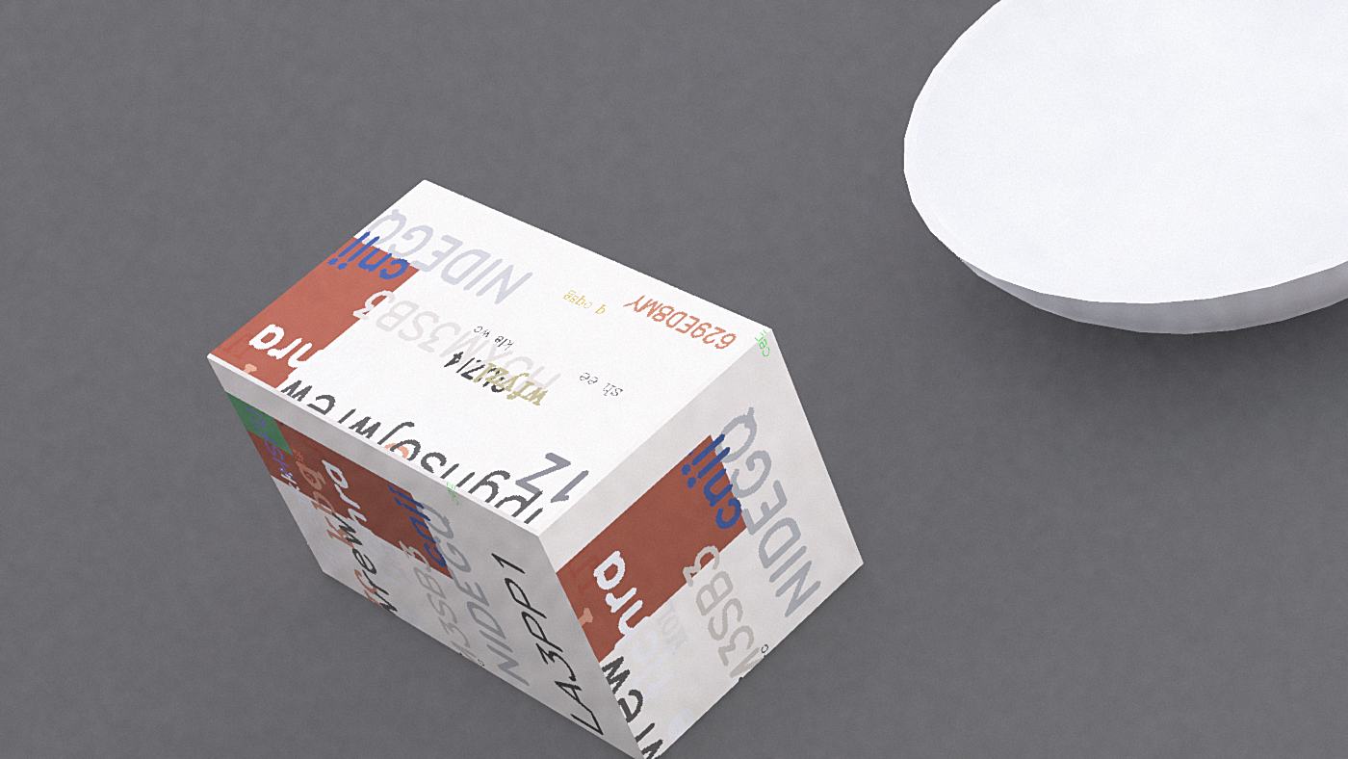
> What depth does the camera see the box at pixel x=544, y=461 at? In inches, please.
25.8
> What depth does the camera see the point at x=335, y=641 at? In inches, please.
29.5
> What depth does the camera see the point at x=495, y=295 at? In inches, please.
27.8
